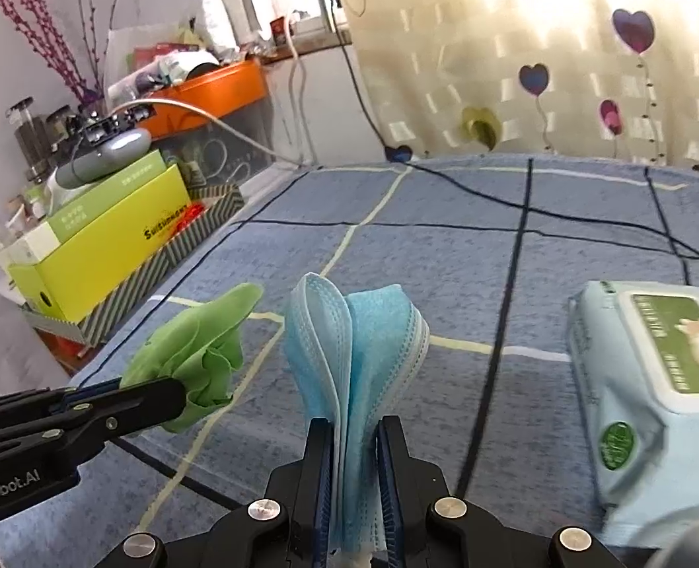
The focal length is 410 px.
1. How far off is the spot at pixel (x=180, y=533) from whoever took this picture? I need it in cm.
That's 19.3 centimeters.
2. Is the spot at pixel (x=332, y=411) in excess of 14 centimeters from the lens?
No
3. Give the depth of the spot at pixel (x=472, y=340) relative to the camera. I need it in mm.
273 millimeters, roughly.
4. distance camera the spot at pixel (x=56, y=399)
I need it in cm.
15.1 centimeters or so.
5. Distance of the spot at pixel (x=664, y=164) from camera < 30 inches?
Yes
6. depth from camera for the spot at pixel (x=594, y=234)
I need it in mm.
Close to 349 millimeters.
